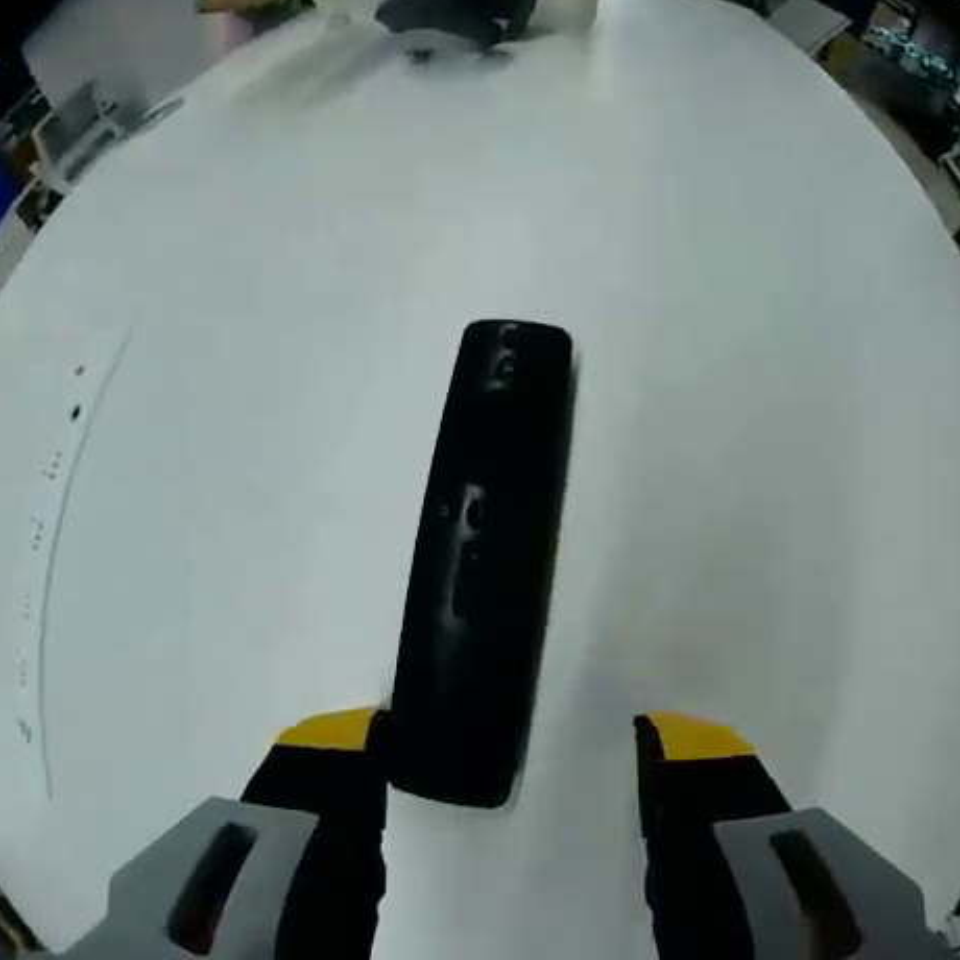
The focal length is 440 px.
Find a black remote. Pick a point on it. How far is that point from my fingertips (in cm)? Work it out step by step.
Where the fingertips would meet: pixel (509, 662), depth ≈ 12.4 cm
Black remote: pixel (481, 583), depth ≈ 12.2 cm
Forward = object depth − fingertip depth = 12.2 − 12.4 = -0.2 cm
Right of the fingertips ≈ -0.8 cm
Down from the fingertips ≈ -2.5 cm
Distance = √(forward² + right² + down²) = √((-0.2)² + (-0.8)² + (-2.5)²) = 2.6 cm
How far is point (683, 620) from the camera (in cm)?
13.0
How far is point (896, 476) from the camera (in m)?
0.140
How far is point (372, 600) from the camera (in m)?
0.133
